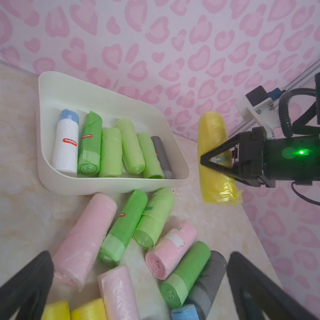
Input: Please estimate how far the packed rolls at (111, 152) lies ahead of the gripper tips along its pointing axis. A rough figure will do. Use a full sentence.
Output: Depth-wise, along the approach, the packed rolls at (111, 152) lies in front of the fingers by 30 centimeters.
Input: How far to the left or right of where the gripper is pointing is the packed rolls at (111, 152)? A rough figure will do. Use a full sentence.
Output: To line the gripper up with the packed rolls at (111, 152), it needs to move 6 centimeters left.
